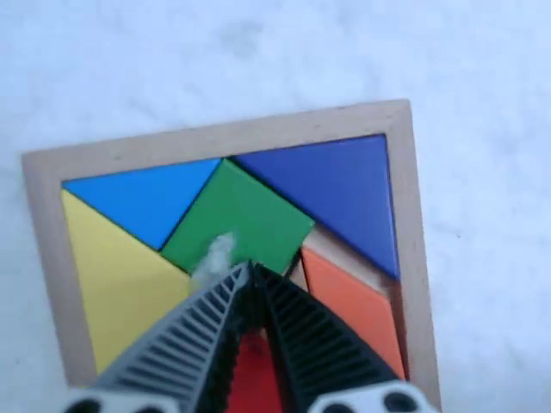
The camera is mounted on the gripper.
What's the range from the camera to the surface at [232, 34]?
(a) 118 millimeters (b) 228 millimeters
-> a
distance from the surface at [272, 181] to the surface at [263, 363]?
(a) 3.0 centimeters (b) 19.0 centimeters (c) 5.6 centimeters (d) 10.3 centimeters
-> c
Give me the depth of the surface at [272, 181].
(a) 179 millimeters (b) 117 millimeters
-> b
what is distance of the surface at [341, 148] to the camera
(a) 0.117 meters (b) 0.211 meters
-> a
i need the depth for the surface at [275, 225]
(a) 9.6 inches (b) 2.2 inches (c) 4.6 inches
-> c
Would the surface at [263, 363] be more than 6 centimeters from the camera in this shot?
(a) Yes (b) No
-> a
